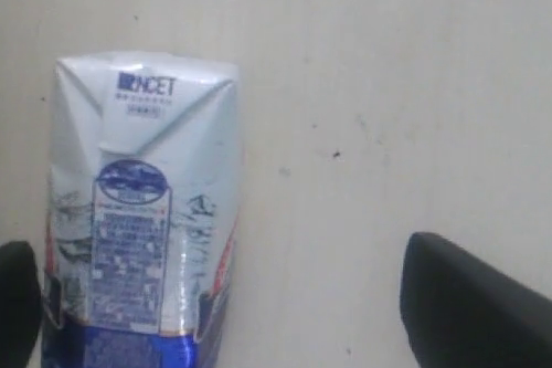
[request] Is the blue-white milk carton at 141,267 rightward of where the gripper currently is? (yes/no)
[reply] No
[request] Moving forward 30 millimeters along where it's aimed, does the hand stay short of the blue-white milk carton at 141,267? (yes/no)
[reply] No
